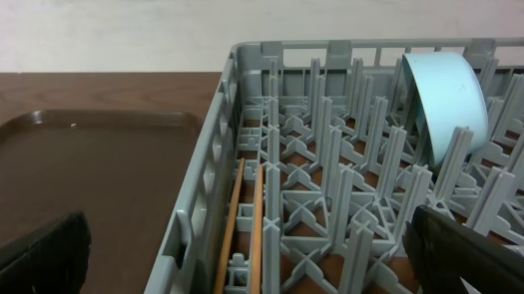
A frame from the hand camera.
Prompt: What is the separation between the fingertips and the grey rack at pixel (225, 140)?
a: 22.2cm
b: 36.2cm
Response: a: 22.2cm

Prompt: How far must the fingertips go to be at the brown serving tray at pixel (57, 169)?
a: 36.6cm
b: 99.6cm
c: 60.3cm
Response: a: 36.6cm

Prompt: Sideways distance, fingertips to the white bowl at pixel (443, 99)?
a: 17.4cm right
b: 17.4cm left
Response: a: 17.4cm right

Prompt: The white bowl at pixel (443, 99): still ahead of the fingertips after they advance 10cm in the direction they face?
a: No
b: Yes
Response: b: Yes

